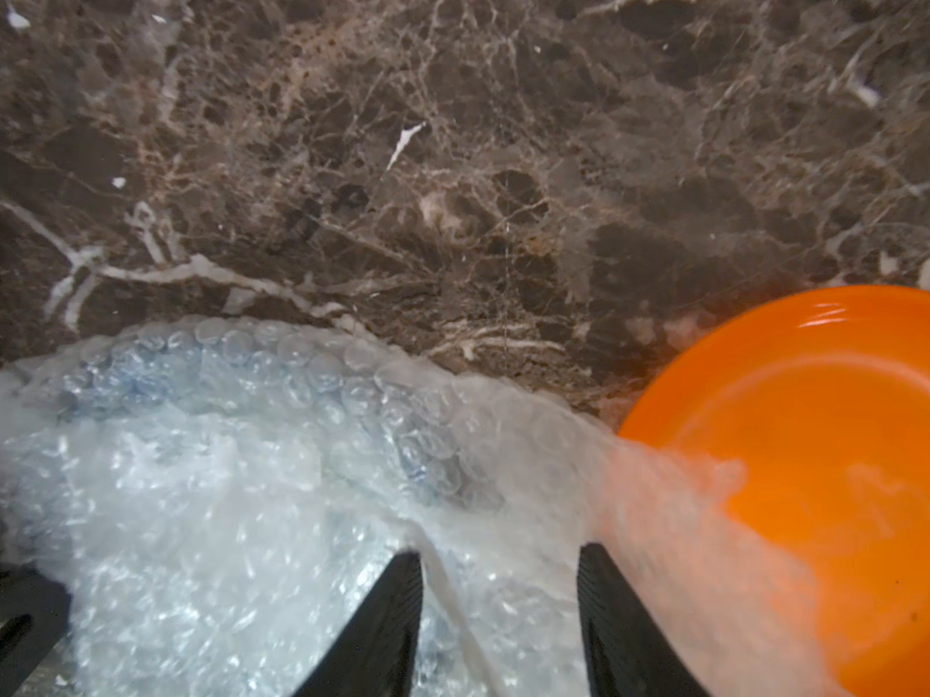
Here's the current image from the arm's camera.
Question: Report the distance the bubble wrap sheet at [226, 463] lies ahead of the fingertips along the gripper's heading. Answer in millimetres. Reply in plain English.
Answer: The approach depth from the fingertips to the bubble wrap sheet at [226, 463] is about 41 millimetres.

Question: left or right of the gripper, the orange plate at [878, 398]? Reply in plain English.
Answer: Relative to the gripper, the orange plate at [878, 398] is on the right.

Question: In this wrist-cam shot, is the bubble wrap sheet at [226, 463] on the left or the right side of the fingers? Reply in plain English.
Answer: From the hand's current position, the bubble wrap sheet at [226, 463] is to the left.

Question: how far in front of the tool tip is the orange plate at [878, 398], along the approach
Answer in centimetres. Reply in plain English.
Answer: Moving straight along its axis, the tool tip reaches the level of the orange plate at [878, 398] after 4.1 centimetres.

